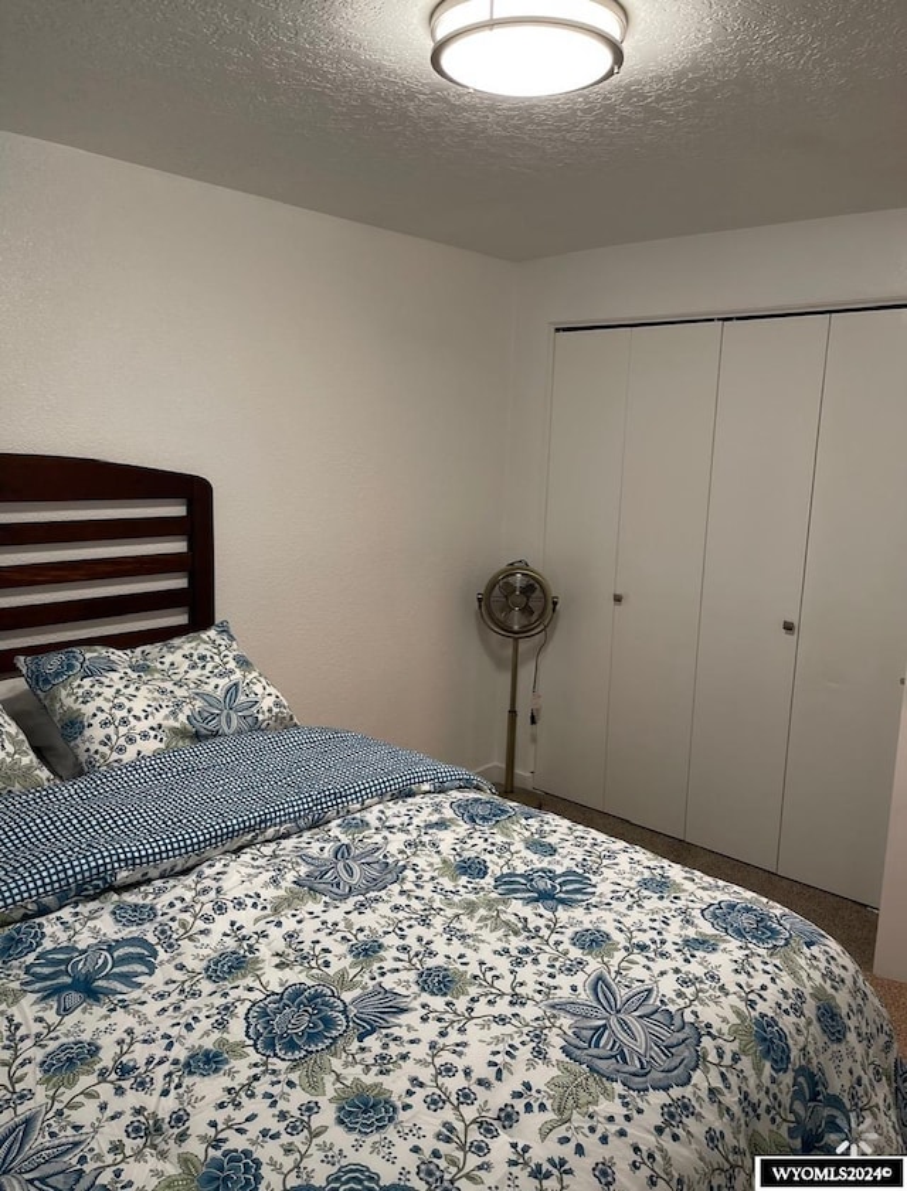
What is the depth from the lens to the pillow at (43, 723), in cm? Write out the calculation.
Edge pixels: (4, 681), (73, 777)
Actual span across the view ≈ 35.7 cm
Span in pixels = √((73 − 4)² + (777 − 681)²) = 118 px
Focal length ≈ 920 px
Depth = focal length × actual span / span in pixels = 920 × 35.7 / 118 = 278.3 cm
